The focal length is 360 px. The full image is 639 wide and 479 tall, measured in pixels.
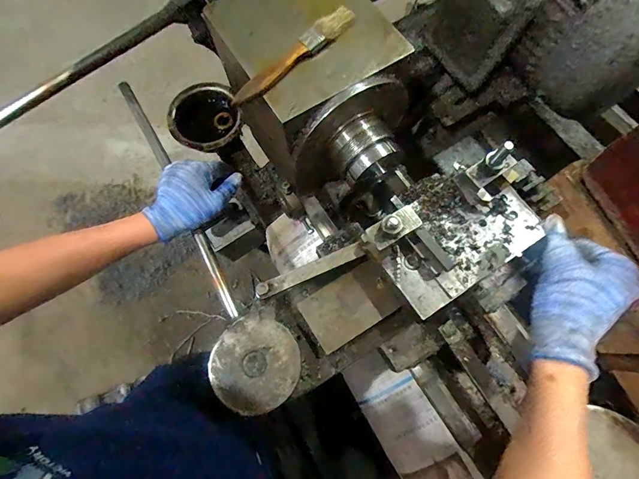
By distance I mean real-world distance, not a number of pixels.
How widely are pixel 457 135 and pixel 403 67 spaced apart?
15.9 cm

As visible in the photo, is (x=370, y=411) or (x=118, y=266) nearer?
(x=370, y=411)

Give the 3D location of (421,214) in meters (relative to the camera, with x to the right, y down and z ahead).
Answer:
(0.116, -0.028, 0.406)

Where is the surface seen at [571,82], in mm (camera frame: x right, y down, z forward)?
(322, -201, 453)

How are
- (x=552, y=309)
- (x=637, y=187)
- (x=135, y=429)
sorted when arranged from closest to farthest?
(x=552, y=309)
(x=637, y=187)
(x=135, y=429)

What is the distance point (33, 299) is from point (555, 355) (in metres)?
0.508

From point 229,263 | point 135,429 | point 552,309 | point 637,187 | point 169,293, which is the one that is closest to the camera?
point 552,309

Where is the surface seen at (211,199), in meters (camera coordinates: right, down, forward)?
(-0.134, -0.051, 0.443)

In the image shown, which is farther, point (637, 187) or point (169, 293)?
point (169, 293)

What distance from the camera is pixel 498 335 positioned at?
17.89 inches

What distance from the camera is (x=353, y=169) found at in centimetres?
37.9

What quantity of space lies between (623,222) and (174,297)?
1.349m

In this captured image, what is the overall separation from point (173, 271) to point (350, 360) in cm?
110.8

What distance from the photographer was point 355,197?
0.534 m

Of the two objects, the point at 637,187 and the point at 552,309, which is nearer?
the point at 552,309

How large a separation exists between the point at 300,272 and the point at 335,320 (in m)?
0.069

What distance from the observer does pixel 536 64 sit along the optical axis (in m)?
0.495

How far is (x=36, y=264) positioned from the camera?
362 mm

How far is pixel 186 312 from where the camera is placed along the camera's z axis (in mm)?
1327

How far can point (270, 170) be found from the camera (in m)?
0.644

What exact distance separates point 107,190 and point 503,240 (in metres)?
1.550

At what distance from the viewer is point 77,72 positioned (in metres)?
0.475

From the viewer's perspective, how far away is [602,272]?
0.292m
